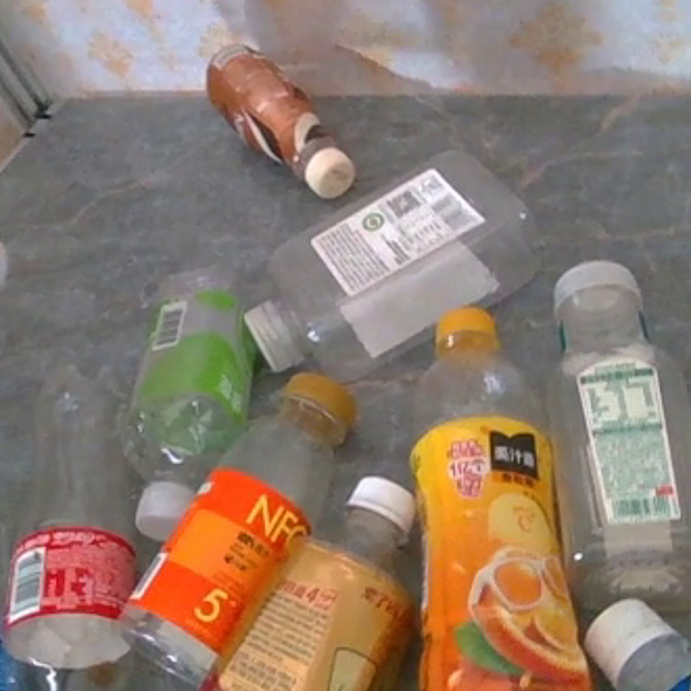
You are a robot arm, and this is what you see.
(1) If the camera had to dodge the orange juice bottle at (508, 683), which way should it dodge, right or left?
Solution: left
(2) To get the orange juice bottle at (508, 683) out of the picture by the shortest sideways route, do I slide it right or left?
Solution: right
